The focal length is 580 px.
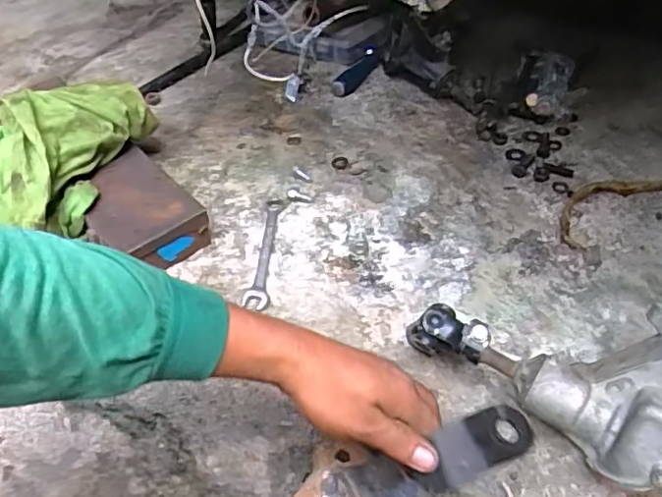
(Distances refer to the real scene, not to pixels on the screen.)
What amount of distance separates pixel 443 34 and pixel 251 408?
60.0 centimetres

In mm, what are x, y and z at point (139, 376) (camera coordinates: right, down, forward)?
(-118, 79, 359)

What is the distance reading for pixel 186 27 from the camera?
1.107 m

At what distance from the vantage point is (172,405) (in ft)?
1.851

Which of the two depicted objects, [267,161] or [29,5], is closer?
[267,161]

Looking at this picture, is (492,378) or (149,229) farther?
(149,229)

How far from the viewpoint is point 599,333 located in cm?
57.8

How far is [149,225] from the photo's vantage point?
64.5 centimetres

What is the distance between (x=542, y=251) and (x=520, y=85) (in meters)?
0.369

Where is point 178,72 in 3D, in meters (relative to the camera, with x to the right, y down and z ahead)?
(-0.255, -0.295, 0.970)

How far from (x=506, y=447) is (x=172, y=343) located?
23.6 cm

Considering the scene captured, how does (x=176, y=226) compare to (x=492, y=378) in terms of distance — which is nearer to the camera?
(x=492, y=378)

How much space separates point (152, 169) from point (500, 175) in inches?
17.53

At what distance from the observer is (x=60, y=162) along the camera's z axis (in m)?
0.667

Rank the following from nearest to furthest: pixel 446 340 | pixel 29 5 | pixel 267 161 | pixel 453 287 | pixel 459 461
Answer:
1. pixel 459 461
2. pixel 446 340
3. pixel 453 287
4. pixel 267 161
5. pixel 29 5

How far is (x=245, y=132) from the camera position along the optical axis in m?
0.850

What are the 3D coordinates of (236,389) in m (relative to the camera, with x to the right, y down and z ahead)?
(-0.090, 0.134, 0.553)

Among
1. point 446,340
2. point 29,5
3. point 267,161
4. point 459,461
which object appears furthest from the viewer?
point 29,5

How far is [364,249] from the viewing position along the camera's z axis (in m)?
0.677

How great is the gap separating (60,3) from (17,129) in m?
0.903

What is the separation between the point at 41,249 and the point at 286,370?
168 millimetres

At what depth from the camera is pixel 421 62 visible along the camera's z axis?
0.871 meters

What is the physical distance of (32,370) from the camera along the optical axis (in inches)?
13.21
